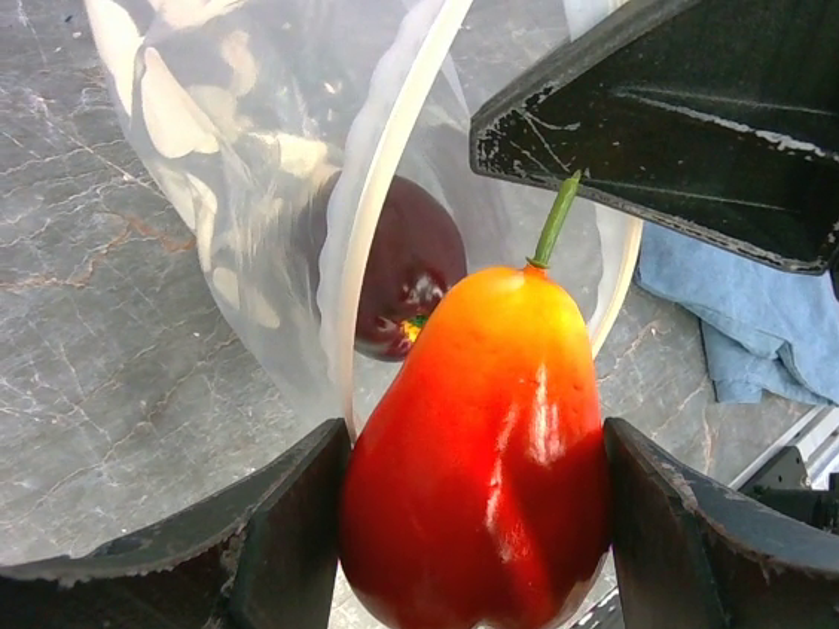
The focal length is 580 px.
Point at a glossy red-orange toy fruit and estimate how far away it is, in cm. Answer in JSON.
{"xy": [473, 501], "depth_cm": 10.7}
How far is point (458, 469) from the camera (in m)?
0.108
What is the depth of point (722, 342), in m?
0.501
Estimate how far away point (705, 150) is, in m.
0.116
